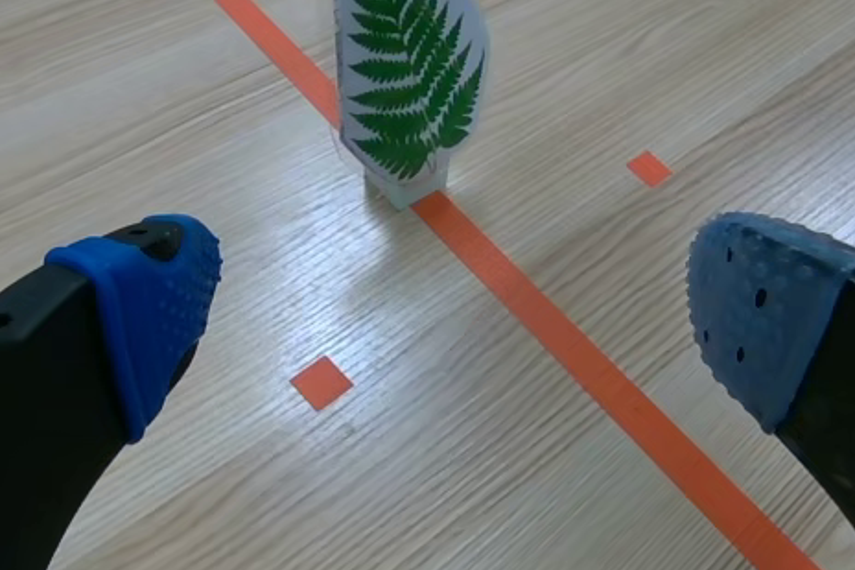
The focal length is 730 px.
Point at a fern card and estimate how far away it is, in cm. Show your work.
Pixel: (413, 37)
Edge pixels: (337, 33), (484, 26)
Size in the image = √((484 − 337)² + (33 − 26)²) = 147 px
Actual size ≈ 6.5 cm
Depth = focal length × actual size ÷ size in the image = 730 × 6.5 ÷ 147 = 32.3 cm
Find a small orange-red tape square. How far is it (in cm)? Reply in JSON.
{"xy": [323, 382], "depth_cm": 31.6}
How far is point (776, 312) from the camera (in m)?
0.096
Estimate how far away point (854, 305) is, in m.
0.084
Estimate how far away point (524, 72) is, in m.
0.434
